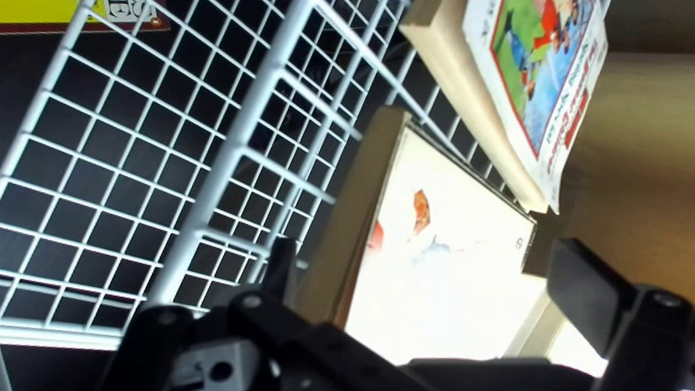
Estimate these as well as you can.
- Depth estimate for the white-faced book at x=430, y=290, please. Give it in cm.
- Depth: 21.6cm.
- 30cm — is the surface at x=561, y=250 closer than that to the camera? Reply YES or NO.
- YES.
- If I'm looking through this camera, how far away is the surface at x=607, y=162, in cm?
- 51.6cm, roughly.
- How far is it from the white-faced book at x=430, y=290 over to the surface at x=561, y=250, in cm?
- About 7.7cm, straight-line.
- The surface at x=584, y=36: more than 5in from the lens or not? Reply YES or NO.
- YES.
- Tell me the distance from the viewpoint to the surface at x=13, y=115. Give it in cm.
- 40.9cm, roughly.
